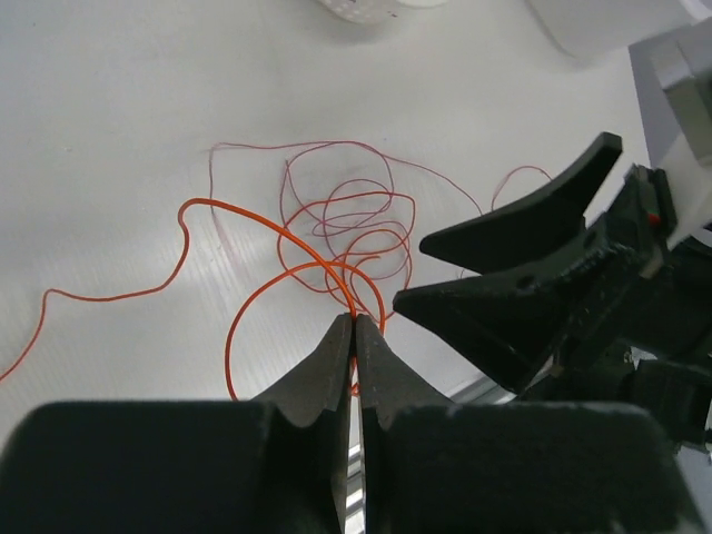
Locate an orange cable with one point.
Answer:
[286,233]

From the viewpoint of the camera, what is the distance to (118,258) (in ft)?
1.025

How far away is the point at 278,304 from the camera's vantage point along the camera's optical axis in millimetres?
368

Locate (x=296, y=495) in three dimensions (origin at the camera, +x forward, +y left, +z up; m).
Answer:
(0.046, 0.007, -0.024)

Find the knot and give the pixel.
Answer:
(355, 316)

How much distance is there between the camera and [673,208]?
17.3cm

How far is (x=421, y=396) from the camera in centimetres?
7.9

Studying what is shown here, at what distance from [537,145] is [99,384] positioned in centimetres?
49.8

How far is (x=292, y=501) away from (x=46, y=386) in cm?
32.7

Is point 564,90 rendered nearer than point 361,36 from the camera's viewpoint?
No

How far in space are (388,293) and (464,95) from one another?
0.742 ft

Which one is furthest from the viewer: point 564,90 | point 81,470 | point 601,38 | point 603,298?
point 564,90

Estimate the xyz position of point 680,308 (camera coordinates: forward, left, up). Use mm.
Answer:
(180, -134, -14)

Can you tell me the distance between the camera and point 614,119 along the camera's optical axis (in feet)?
1.878

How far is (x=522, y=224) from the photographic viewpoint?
25.0cm

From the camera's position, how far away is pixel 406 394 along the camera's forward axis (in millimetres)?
81

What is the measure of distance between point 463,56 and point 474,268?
288mm

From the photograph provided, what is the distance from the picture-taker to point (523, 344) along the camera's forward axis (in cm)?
21.3

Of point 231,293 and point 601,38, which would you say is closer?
point 231,293
